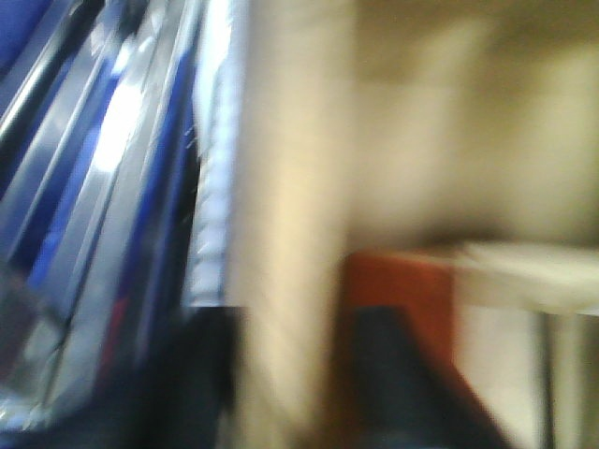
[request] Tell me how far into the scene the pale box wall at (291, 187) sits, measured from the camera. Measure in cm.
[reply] Along the camera's viewing axis, the pale box wall at (291, 187) is 20 centimeters out.
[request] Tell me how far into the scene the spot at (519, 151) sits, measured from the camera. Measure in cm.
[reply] Along the camera's viewing axis, the spot at (519, 151) is 30 centimeters out.
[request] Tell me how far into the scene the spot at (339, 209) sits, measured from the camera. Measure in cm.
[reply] Along the camera's viewing axis, the spot at (339, 209) is 29 centimeters out.
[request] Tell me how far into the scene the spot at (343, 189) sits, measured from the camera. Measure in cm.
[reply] Along the camera's viewing axis, the spot at (343, 189) is 29 centimeters out.
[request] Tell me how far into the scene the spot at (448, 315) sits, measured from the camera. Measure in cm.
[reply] Along the camera's viewing axis, the spot at (448, 315) is 21 centimeters out.
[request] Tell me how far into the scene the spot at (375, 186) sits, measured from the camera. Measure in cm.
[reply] Along the camera's viewing axis, the spot at (375, 186) is 29 centimeters out.
